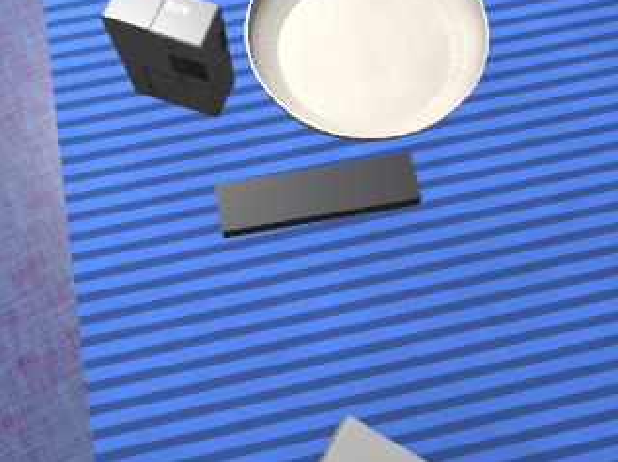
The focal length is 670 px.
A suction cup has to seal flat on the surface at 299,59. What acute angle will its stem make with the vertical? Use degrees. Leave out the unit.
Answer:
0
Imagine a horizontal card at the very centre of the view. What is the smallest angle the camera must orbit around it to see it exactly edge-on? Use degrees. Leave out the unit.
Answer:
72
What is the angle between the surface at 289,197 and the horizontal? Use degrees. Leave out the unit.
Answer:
0
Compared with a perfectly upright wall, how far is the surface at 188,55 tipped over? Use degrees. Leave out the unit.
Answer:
0
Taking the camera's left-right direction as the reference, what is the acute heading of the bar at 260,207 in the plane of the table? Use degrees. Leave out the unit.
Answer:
11
